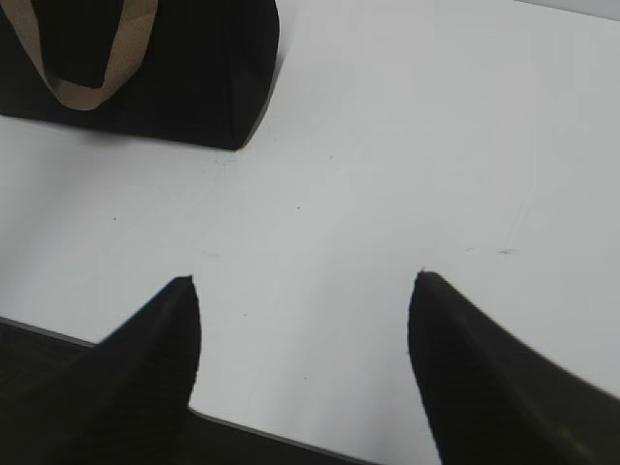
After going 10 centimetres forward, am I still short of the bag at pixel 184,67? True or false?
True
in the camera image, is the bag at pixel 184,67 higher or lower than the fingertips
Higher
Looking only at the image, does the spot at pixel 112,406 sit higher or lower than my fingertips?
Lower
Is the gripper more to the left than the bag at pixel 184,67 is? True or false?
False
